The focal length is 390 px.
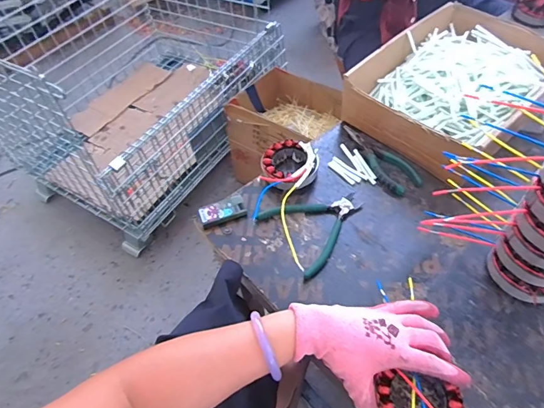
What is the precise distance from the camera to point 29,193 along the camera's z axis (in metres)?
1.417

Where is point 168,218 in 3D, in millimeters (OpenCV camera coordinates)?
(-313, 43, 1194)

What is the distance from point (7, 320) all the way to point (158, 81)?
0.980m

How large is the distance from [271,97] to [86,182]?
62.6 cm

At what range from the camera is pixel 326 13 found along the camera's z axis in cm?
114.3

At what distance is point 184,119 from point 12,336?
770 millimetres

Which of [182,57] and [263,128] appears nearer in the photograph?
[263,128]

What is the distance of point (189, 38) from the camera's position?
175.9 cm

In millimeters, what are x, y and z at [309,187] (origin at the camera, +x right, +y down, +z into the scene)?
(59, -26, 612)

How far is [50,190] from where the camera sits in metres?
1.339

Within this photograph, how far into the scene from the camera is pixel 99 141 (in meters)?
1.362

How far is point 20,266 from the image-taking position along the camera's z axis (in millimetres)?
1246

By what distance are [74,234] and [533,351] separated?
4.208 feet

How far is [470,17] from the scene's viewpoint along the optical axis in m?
0.720

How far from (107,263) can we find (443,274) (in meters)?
1.025

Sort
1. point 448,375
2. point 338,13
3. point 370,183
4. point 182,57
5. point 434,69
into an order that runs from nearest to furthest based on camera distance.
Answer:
point 448,375 → point 370,183 → point 434,69 → point 338,13 → point 182,57

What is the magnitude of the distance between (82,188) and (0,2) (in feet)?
2.321

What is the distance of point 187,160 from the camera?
1167mm

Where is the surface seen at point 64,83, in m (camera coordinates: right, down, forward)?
(-0.732, -0.425, 1.393)

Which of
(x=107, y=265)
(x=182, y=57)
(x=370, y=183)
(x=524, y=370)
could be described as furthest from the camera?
(x=182, y=57)

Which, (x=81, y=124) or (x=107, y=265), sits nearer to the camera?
(x=107, y=265)

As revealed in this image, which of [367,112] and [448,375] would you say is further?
[367,112]

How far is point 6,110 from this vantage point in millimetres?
1082
